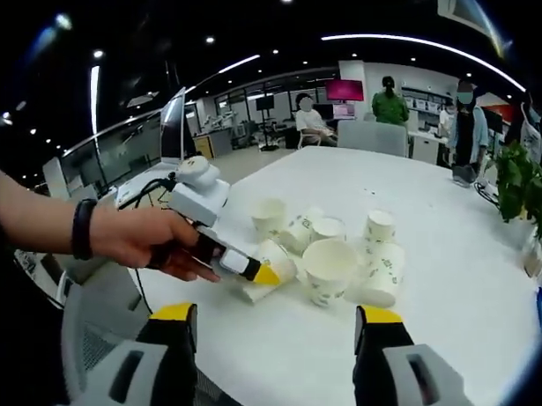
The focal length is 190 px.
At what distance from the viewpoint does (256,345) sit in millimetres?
195

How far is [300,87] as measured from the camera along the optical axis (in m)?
4.61

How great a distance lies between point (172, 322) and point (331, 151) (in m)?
1.14

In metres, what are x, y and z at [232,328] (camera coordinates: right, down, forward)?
(-0.058, 0.183, 0.222)

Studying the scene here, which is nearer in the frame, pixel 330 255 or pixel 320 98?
pixel 330 255

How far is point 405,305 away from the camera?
199 millimetres

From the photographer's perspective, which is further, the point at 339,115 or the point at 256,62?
the point at 256,62

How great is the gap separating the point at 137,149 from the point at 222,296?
603.9cm

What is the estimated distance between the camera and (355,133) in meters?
1.03

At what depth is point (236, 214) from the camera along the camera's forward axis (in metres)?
0.52

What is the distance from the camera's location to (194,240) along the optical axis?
18.9 cm

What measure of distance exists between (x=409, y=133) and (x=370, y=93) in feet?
8.02

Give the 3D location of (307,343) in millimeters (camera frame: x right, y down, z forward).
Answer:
(47, 184, 189)

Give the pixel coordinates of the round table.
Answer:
[450, 299]

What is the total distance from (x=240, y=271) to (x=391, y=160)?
0.97 meters

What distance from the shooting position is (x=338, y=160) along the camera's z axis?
0.86 m

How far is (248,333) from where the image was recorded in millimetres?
214

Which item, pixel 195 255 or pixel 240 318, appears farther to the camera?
pixel 240 318
